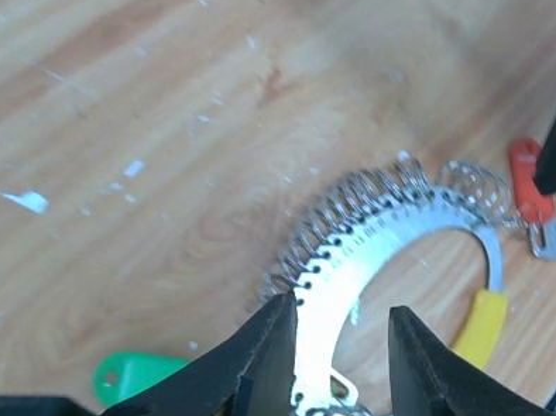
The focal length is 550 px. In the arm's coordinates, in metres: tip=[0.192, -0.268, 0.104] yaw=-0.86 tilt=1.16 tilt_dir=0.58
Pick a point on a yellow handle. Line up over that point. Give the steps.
Yellow handle: at (476, 341)
Where the gripper would land: (277, 342)
Gap right in the picture ≈ 0.093 m
Gap up in the picture ≈ 0.004 m
Picture right, in the arm's axes = (cos(yaw), sin(yaw)) = (cos(-0.86), sin(-0.86)) = (0.652, -0.758)
Picture up, in the arm's axes = (-sin(yaw), cos(yaw)) = (0.758, 0.652)
Move = gap right × picture right + gap up × picture up = 0.093 × (0.652, -0.758) + 0.004 × (0.758, 0.652) = (0.064, -0.068) m
New position = tip + move = (0.192, -0.268) + (0.064, -0.068) = (0.256, -0.336) m
Length of the move = √(0.064² + (-0.068)²) = 0.093 m
Lined up before the move (within 0.02 m)? 0.093 ≥ 0.02, so no
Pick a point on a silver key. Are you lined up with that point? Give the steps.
Silver key: at (553, 239)
Where the gripper would land: (277, 342)
Gap right in the picture ≈ 0.143 m
Gap up in the picture ≈ 0.060 m
Picture right, in the arm's axes = (cos(yaw), sin(yaw)) = (cos(-0.86), sin(-0.86)) = (0.652, -0.758)
Picture up, in the arm's axes = (-sin(yaw), cos(yaw)) = (0.758, 0.652)
Move = gap right × picture right + gap up × picture up = 0.143 × (0.652, -0.758) + 0.060 × (0.758, 0.652) = (0.139, -0.069) m
New position = tip + move = (0.192, -0.268) + (0.139, -0.069) = (0.331, -0.337) m
Length of the move = √(0.139² + (-0.069)²) = 0.155 m
Lined up (within 0.02 m)? 0.155 ≥ 0.02, so no
